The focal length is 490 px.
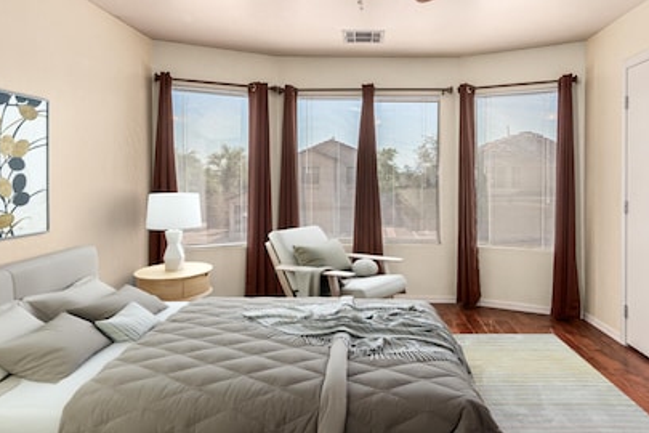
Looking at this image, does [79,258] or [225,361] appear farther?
[79,258]

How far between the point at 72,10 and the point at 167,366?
105 inches

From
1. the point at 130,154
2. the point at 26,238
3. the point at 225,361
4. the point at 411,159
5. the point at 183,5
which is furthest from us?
the point at 411,159

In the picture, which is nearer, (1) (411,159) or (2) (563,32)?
(2) (563,32)

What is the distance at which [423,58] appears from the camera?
5.05m

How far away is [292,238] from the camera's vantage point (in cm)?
450

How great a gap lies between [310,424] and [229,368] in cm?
46

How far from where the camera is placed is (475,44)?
453 cm

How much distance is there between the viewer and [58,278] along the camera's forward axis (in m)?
3.14

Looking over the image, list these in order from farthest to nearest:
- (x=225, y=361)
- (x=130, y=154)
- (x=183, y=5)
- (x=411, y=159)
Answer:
(x=411, y=159) > (x=130, y=154) > (x=183, y=5) > (x=225, y=361)

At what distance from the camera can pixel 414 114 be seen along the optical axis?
514cm

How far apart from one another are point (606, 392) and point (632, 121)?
206cm

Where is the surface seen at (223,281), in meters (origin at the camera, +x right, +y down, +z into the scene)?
(-0.99, 0.63, 5.09)

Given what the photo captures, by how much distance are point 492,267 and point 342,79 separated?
8.29 feet

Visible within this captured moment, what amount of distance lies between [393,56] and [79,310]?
3.78m

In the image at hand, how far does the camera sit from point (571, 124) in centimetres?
442

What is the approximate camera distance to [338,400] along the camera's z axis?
6.12ft

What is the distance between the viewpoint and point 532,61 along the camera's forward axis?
462cm

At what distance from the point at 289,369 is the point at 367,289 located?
1.91 m

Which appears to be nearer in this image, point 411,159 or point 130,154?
point 130,154

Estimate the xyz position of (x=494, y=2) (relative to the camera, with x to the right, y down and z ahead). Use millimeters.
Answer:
(1258, -1582, 3406)

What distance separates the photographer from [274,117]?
5.14 metres

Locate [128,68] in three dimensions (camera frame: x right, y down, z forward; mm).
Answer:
(-1659, -1283, 4288)
